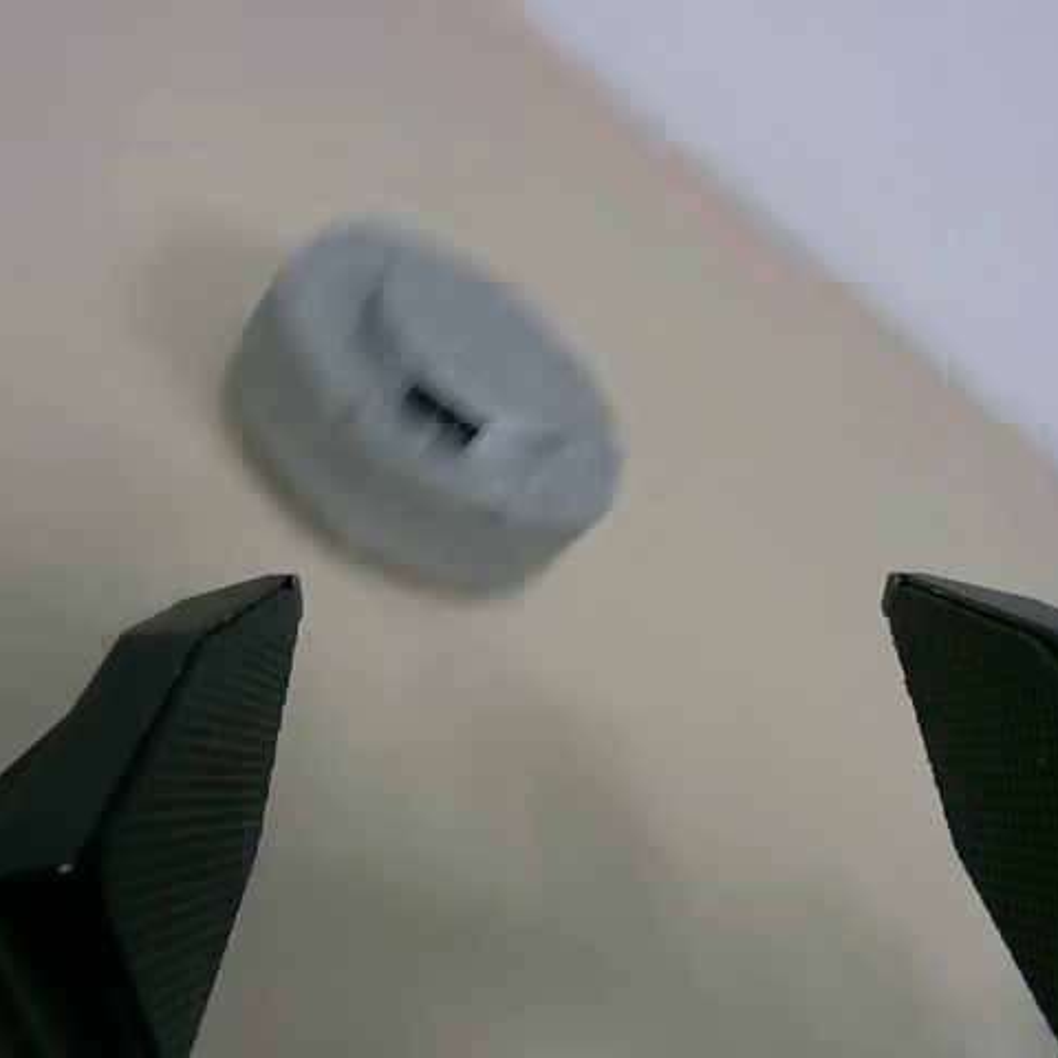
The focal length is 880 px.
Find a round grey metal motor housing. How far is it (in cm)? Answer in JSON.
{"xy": [424, 413], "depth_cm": 17.6}
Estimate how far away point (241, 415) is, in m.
0.189
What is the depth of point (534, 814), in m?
0.168
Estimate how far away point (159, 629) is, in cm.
7.7
